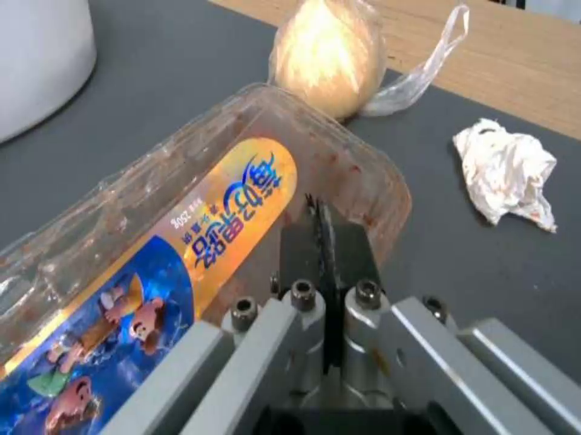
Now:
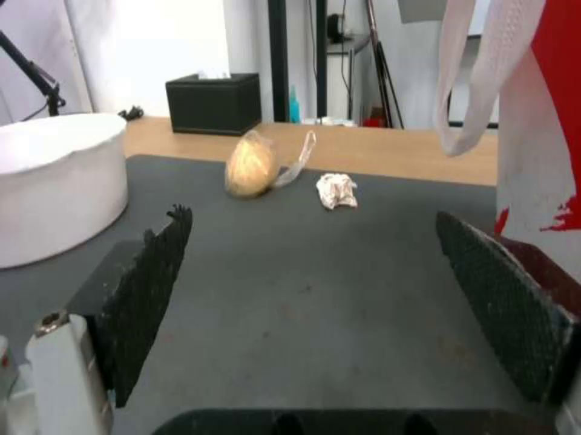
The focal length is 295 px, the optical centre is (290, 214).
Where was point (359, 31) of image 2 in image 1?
out of view
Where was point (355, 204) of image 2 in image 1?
[551, 224]
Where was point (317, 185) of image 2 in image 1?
[458, 139]
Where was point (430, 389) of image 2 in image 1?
out of view
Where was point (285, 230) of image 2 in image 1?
[385, 257]
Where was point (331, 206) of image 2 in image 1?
[495, 216]
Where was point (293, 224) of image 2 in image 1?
[403, 242]
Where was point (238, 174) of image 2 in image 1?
[295, 74]
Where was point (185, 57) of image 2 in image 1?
out of view
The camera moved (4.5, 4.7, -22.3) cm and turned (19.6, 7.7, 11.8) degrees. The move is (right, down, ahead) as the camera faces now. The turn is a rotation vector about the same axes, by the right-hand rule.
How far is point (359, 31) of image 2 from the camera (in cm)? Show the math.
In image 1: out of view, so can't triangulate
Estimated depth ≈ 258.3 cm
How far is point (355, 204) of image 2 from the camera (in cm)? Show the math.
In image 1: (551, 224)
Lens distortion: small
With the camera's turn undone = (551, 224) rotated by (-19.6, -7.7, -11.8) degrees = (503, 275)
Parallax in x = 503 − 355 = 148 px
Pixels from centre = 503 − 290 = 213 px
Depth = (focal length × move right − pixels from centre × move ahead) / parallax = (295 × 4.5 − 213 × (-22.3)) / 148 = (1327.5 − (-4749.9)) / 148 = 6077.4 / 148 = 41.1 cm
